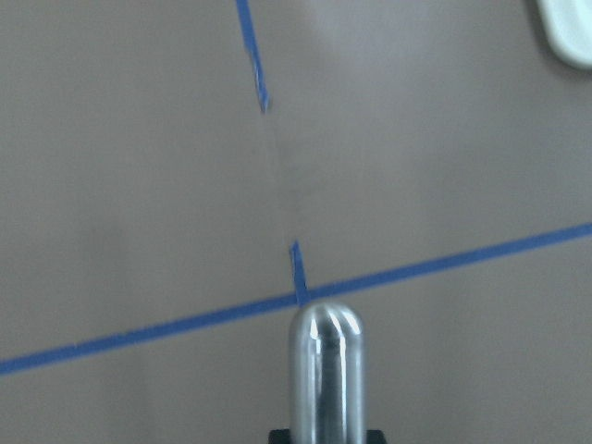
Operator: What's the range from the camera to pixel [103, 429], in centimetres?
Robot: 34.8 cm
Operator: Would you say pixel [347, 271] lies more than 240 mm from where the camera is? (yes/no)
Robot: yes
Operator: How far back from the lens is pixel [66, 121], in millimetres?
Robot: 358 mm
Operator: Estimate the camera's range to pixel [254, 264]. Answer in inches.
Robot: 14.8 in
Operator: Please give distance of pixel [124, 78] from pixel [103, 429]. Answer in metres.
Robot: 0.291 m
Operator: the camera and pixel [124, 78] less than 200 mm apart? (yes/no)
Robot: no
